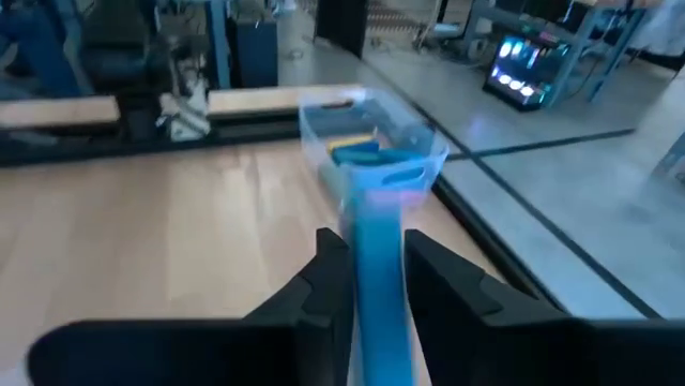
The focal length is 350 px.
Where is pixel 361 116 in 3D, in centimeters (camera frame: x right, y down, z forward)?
(3.1, -12.5, 56.3)

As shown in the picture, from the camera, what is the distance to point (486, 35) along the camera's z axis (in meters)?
3.487

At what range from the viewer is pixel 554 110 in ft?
9.295

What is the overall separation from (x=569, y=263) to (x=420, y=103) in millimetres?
1542

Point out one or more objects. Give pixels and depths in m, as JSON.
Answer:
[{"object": "long blue block", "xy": [377, 281], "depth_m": 0.094}]

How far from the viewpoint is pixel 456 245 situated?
41.6 centimetres

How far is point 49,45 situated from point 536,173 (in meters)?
2.676

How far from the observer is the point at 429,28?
3.630 meters

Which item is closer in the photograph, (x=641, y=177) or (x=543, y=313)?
(x=543, y=313)

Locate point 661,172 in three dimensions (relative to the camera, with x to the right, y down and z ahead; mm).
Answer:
(2063, -142, 2225)

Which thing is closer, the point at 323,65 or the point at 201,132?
the point at 201,132

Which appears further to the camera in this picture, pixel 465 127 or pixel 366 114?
pixel 465 127

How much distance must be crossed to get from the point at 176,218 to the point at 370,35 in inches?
149.76

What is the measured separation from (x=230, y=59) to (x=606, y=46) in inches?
128.11

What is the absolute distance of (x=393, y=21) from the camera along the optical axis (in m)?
3.914

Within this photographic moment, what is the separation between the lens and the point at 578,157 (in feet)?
7.474

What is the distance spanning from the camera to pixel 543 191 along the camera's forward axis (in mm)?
1920

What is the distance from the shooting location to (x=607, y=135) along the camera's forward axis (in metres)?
2.575
